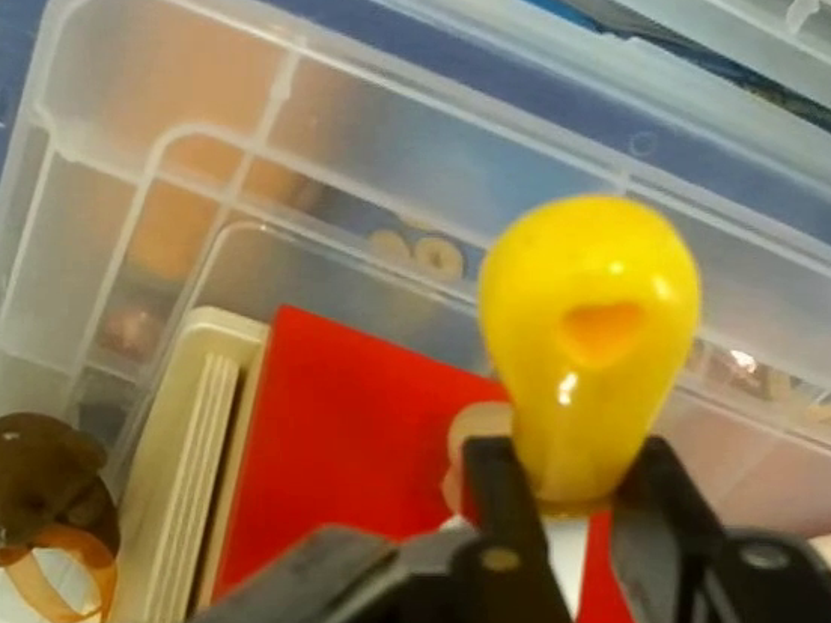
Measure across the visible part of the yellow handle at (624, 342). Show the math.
True span: about 2.8 cm
Edge pixels: (500, 377), (697, 322)
Span in pixels = sqrt((697 - 500)^2 + (377 - 322)^2) = 205 px
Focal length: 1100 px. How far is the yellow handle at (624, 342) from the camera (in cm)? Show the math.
Depth = focal length * true span / span in pixels = 1100 * 2.8 / 205 = 15.0 cm
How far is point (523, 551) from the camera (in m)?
0.13
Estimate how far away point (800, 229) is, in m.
0.27
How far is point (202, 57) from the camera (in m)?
0.25
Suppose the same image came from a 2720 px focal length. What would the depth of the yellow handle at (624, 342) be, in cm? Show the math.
Depth = focal length * true span / span in pixels = 2720 * 2.8 / 205 = 37.2 cm
